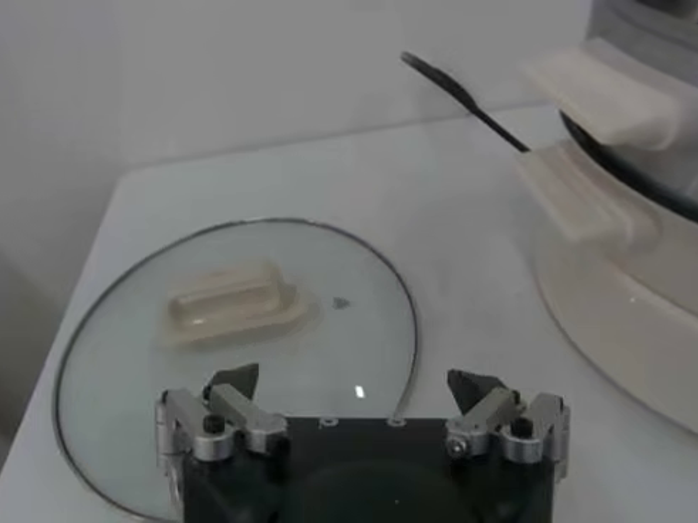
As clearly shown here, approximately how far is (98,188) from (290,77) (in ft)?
0.911

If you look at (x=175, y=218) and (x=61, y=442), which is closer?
(x=61, y=442)

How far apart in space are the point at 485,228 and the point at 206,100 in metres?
0.340

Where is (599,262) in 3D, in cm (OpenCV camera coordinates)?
(15.0, 0.0, 28.6)

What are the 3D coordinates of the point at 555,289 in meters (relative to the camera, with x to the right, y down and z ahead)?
(0.151, 0.020, 0.350)

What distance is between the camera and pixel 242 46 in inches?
19.70

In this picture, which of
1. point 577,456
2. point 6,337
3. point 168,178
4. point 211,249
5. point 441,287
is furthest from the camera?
point 6,337

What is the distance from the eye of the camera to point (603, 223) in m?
0.241

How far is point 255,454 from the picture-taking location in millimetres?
146

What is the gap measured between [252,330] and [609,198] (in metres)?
0.255

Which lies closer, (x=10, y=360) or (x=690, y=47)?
(x=690, y=47)

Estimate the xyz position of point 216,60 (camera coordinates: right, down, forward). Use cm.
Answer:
(-14.5, -22.0, 50.5)

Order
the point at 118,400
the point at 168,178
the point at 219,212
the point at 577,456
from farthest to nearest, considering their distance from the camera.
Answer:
the point at 168,178, the point at 219,212, the point at 118,400, the point at 577,456

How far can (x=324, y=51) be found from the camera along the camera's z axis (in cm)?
51.9

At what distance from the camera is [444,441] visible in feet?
0.495

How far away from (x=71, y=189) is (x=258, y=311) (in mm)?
386

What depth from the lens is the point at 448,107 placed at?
58.6cm

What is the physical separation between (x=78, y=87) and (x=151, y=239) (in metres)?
0.198

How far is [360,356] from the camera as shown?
34.1cm

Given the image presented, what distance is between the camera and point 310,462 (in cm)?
14.0

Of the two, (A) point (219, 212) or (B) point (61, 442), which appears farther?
(A) point (219, 212)

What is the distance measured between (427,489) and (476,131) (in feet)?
1.661

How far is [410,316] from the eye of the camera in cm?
36.6
